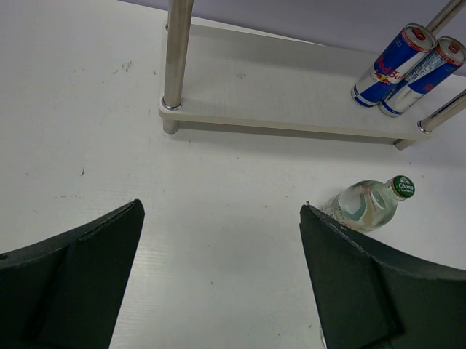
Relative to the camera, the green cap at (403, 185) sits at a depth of 12 inches.
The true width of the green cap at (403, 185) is 1 inch.
